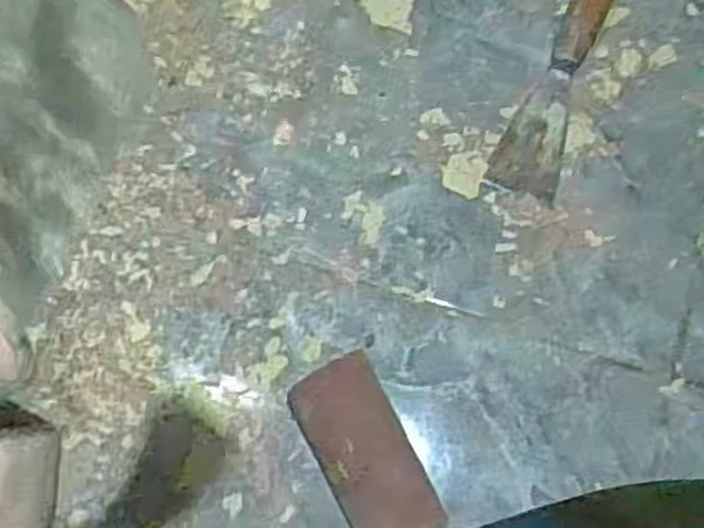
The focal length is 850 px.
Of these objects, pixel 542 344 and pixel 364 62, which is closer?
pixel 542 344

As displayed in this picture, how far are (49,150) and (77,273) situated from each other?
1.154ft

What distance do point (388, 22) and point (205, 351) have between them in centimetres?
24.6

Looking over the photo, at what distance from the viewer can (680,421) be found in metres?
0.48

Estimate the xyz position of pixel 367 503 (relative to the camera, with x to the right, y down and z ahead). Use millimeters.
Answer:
(9, 129, 465)

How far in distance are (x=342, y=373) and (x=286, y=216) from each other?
10.3 centimetres

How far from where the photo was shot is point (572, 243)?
1.680 feet

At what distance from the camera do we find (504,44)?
1.832ft

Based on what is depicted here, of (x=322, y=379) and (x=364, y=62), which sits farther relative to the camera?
(x=364, y=62)

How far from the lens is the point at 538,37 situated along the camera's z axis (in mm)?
557

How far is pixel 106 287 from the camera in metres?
0.51

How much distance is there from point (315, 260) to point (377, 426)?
0.10 m

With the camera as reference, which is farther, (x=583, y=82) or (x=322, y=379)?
(x=583, y=82)

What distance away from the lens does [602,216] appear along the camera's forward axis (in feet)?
1.69

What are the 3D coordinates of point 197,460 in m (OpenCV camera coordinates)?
(-0.086, 0.109, 0.477)

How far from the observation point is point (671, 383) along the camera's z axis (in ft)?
1.60

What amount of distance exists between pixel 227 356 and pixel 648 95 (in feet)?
1.02

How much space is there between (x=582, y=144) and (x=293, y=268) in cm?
19.7

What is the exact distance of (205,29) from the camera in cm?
56.0

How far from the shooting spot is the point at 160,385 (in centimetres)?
48.9

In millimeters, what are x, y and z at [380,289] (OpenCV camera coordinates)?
(17, 15, 509)
